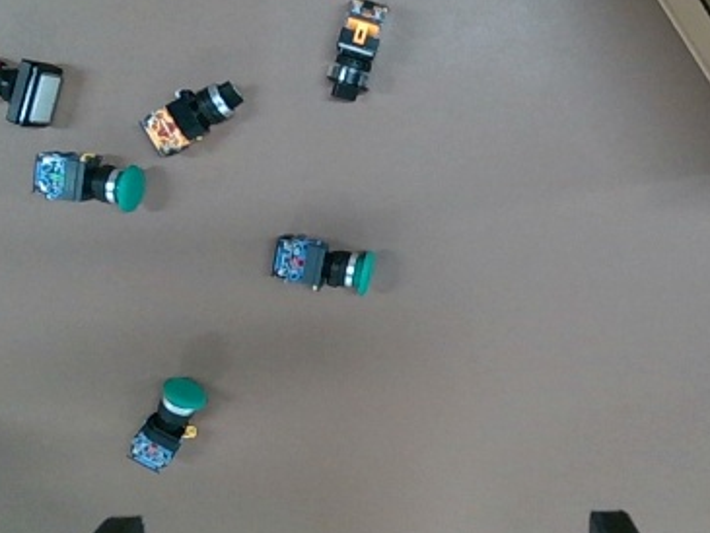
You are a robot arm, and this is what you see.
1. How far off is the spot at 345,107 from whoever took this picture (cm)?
60.8 centimetres.
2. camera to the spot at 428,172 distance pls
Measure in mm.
614 millimetres.
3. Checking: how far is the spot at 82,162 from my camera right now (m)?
0.605 metres.
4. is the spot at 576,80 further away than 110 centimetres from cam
No.
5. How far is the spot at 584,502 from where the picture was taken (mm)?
667 millimetres.
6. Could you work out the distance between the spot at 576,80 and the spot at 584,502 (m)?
0.372 metres.
